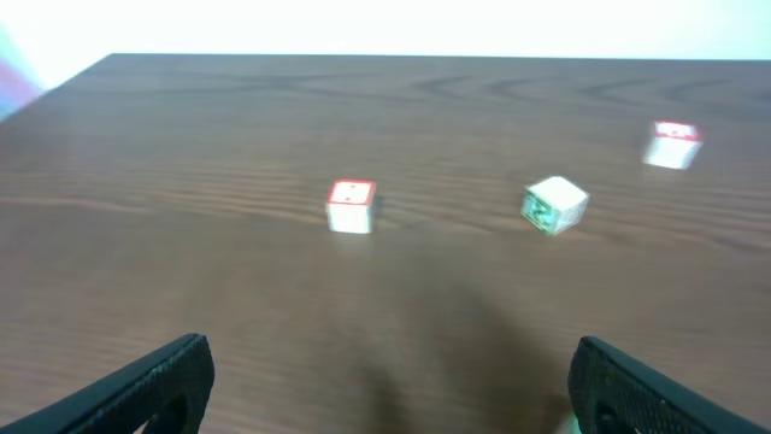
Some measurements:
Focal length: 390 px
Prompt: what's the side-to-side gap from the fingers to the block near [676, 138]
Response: Laterally, the block near [676, 138] lies away from the gripper tips by 25.7 centimeters right.

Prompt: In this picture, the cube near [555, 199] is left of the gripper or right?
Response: In this image, the cube near [555, 199] sits on the gripper's right.

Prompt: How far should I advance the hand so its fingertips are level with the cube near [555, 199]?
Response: To be level with the cube near [555, 199], the gripper must still advance 19.9 centimeters.

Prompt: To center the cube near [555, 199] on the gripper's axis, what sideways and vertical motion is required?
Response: The sideways and vertical offset from the gripper's axis to the cube near [555, 199] is 12.6 centimeters right and 4.5 centimeters down.

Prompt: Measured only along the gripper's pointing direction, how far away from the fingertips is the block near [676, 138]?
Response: Looking down the gripper's axis, the fingertips are behind the block near [676, 138] by 27.2 centimeters.

